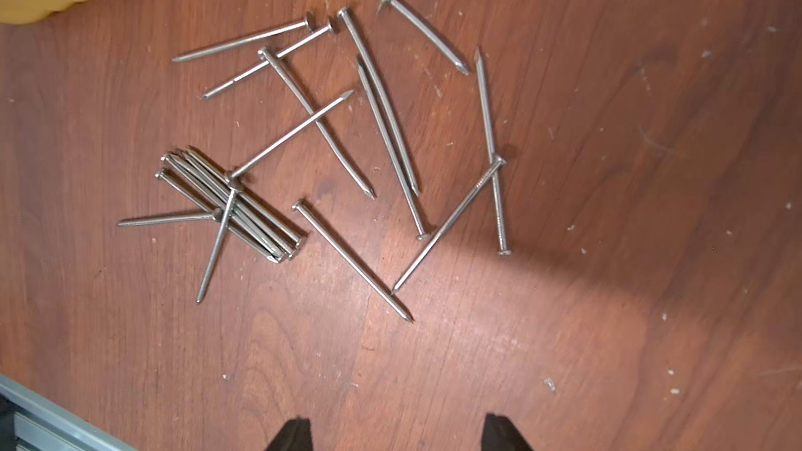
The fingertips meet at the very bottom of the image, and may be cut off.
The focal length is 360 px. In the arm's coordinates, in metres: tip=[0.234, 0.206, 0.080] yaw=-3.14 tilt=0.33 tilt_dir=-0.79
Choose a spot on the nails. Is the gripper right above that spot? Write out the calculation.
Nails: at (243, 210)
Going straight down, the gripper lands at: (438, 319)
Error right in the image ≈ -0.095 m
Error up in the image ≈ 0.042 m
Image right, in the arm's axes = (cos(yaw), sin(yaw)) = (cos(-3.14), sin(-3.14)) = (-1.000, -0.002)
Image up, in the arm's axes = (-sin(yaw), cos(yaw)) = (0.002, -1.000)
Move = error right × image right + error up × image up = -0.095 × (-1.000, -0.002) + 0.042 × (0.002, -1.000) = (0.095, -0.042) m
Goal = tip + move = (0.234, 0.206) + (0.095, -0.042) = (0.329, 0.164) m
Distance to move = √(0.095² + (-0.042)²) = 0.104 m
Lined up (within 0.02 m)? 0.104 ≥ 0.02, so no
